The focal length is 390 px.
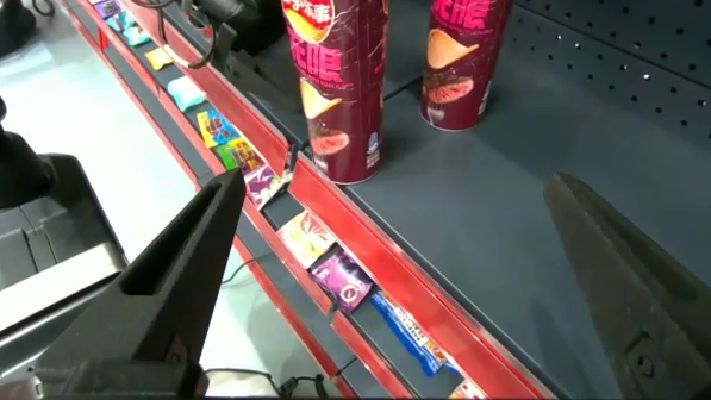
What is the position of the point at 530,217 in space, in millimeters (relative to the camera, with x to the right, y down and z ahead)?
(146, 15, 327)

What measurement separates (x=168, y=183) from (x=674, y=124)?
159.2cm

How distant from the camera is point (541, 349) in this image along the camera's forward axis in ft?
0.862

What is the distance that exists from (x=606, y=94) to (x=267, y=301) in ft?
3.518

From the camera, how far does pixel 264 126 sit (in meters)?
0.417

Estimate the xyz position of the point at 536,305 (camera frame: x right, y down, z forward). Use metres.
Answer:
(0.130, 0.076, 0.281)

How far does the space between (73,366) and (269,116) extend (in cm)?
38.2

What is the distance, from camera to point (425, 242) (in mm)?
317

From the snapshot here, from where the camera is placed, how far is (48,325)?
0.429m

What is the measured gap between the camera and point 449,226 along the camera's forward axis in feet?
1.067

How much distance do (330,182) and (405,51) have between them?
22.7 centimetres

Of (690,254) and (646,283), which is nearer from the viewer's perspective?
(646,283)

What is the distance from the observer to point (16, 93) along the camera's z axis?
6.435ft

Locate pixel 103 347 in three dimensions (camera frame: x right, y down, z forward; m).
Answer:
(-0.043, 0.025, 0.068)

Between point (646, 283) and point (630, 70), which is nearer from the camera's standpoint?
point (646, 283)

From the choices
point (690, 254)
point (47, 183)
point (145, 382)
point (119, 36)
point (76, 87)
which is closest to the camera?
point (145, 382)

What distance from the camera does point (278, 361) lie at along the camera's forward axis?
3.746 ft

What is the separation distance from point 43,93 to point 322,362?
6.372 feet

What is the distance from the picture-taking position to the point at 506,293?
11.34 inches

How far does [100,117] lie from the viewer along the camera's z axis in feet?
5.977

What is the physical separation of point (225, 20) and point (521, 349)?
1.349 ft

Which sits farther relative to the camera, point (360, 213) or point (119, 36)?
point (119, 36)

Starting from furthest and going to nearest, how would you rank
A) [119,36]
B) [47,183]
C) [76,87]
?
[76,87]
[119,36]
[47,183]
